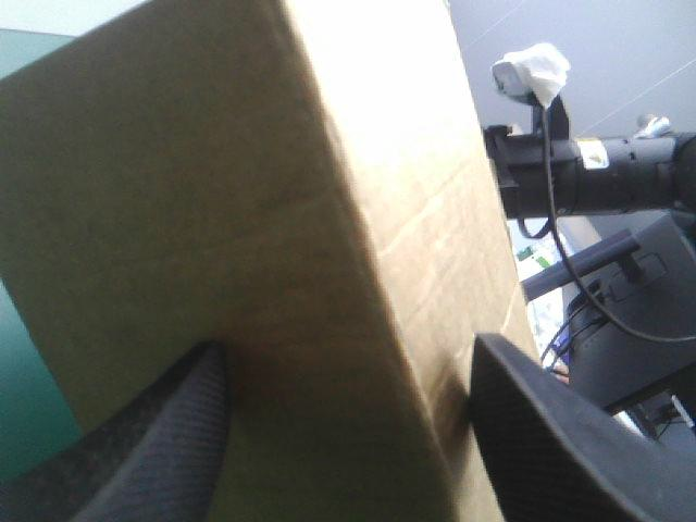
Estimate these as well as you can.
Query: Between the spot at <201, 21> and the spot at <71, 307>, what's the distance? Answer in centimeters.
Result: 8
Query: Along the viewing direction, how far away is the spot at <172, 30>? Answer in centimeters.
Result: 10
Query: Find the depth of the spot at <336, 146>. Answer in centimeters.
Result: 9
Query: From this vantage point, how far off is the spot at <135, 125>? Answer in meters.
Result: 0.11
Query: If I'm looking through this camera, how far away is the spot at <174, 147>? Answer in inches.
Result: 4
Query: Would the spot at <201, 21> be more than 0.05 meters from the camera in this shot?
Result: Yes
